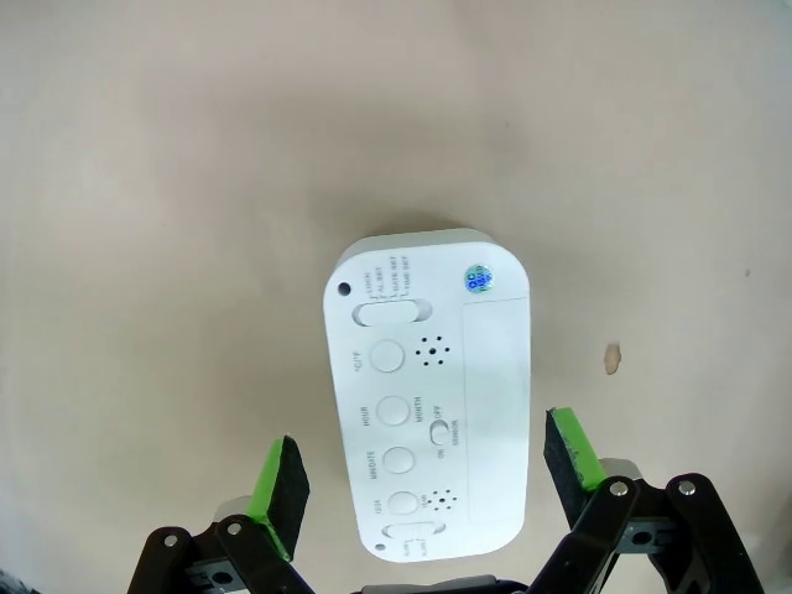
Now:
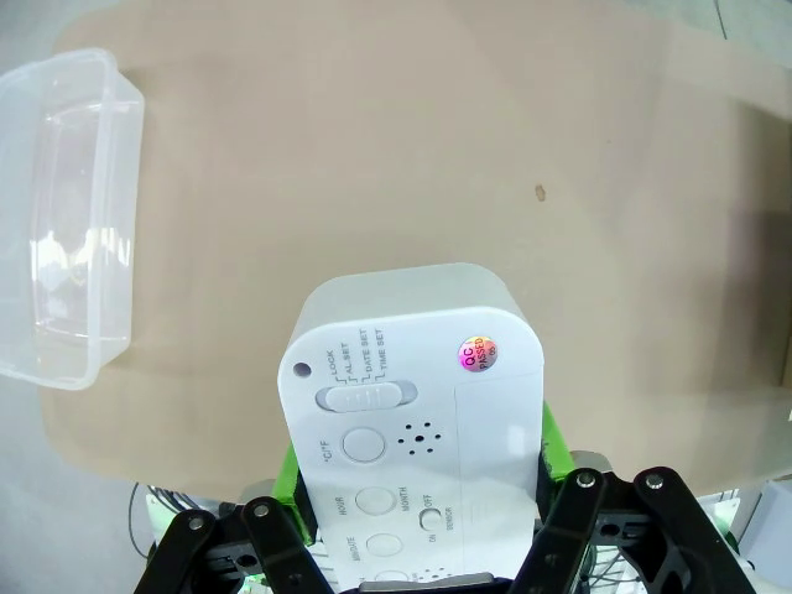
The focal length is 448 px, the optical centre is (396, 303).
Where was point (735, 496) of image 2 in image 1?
out of view
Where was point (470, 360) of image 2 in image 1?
moved
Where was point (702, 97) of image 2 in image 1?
out of view
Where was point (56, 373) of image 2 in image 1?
out of view
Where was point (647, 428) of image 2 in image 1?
out of view
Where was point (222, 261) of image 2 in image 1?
[28, 359]
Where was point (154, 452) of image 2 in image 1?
out of view
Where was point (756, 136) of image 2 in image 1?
out of view
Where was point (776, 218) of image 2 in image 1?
out of view
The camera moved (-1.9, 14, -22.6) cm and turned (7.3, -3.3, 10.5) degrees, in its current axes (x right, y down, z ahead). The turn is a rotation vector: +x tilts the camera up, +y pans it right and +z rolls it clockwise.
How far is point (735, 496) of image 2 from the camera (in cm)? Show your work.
In image 1: out of view, so can't triangulate
Depth ≈ 60.9 cm
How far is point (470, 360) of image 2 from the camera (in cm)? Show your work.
In image 1: it moved, so can't triangulate
Depth ≈ 11.2 cm
